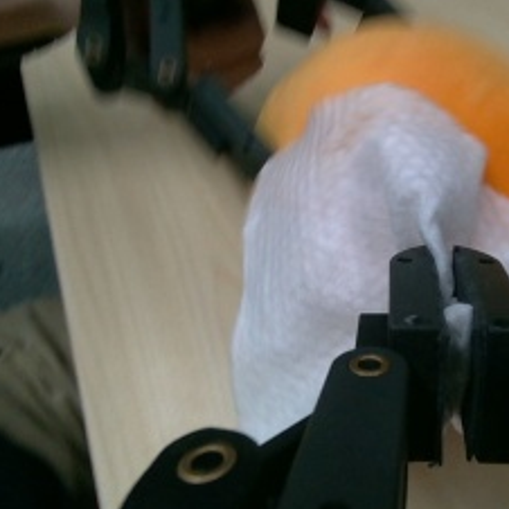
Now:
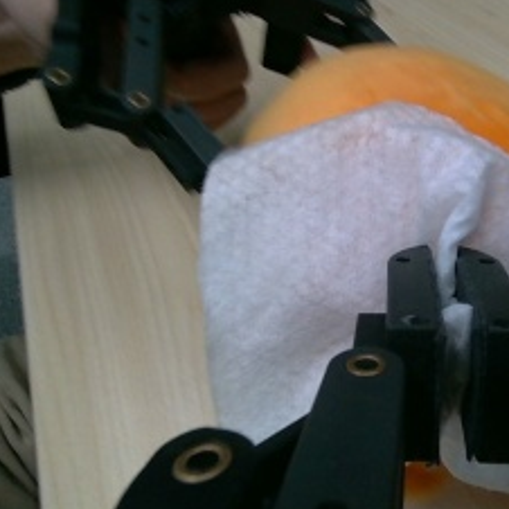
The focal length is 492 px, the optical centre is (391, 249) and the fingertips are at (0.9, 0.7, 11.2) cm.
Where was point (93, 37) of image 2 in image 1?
[115, 3]
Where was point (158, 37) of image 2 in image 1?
[178, 6]
